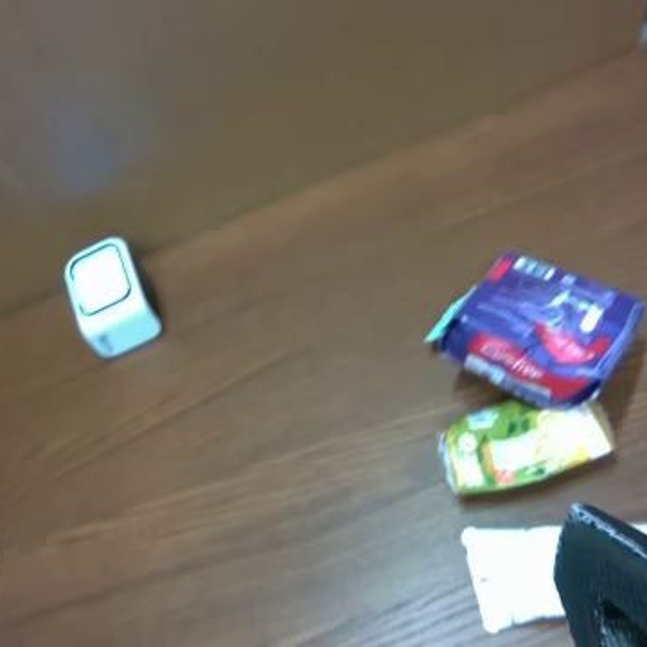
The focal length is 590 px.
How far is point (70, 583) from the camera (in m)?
0.603
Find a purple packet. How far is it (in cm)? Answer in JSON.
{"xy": [538, 331], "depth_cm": 47.3}
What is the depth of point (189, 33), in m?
0.632
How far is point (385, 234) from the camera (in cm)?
71.8
